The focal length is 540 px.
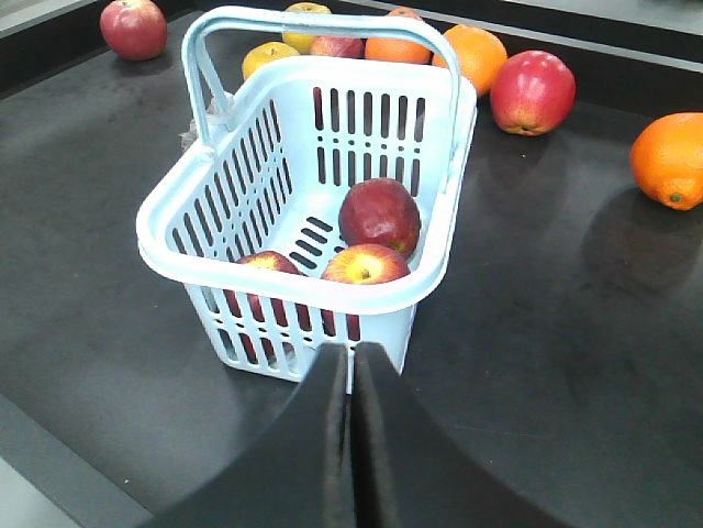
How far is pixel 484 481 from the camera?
0.068m

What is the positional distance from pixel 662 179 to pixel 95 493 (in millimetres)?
542

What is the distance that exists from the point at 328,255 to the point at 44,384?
0.842 ft

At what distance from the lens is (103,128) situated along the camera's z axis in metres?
0.709

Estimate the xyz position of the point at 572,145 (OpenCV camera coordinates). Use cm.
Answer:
(26.1, -12.4, 65.7)

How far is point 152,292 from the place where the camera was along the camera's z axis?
1.616ft

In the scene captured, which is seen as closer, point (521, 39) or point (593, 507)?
point (593, 507)

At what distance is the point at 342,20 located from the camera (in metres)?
0.319

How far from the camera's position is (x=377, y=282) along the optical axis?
1.325ft

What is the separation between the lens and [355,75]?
487 mm

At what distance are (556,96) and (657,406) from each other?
0.356m

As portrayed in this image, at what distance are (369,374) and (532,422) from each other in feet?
1.105

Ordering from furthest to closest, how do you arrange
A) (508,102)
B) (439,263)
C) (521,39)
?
(521,39), (508,102), (439,263)

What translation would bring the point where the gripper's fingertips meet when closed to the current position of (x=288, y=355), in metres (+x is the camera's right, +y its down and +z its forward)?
(-0.048, 0.047, 0.266)

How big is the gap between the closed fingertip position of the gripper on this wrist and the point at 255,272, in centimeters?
19.9

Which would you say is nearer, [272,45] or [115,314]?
[115,314]

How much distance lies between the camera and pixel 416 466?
0.233 ft

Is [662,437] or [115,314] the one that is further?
[115,314]

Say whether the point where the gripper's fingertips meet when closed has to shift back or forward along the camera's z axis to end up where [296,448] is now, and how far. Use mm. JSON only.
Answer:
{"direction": "back", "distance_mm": 45}

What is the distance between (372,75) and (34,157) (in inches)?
17.60

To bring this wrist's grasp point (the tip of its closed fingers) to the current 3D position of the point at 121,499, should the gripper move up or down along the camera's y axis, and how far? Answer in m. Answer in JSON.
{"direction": "down", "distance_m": 0.111}

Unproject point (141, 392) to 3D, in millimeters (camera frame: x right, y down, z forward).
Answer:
(-165, 110, 416)

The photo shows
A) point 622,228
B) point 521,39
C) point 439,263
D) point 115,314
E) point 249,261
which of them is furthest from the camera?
point 521,39

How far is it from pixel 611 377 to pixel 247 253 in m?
0.311

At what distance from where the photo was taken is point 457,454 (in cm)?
7.5

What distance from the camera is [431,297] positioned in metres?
0.483

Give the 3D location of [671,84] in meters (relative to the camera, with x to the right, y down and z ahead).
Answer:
(0.378, -0.198, 0.655)
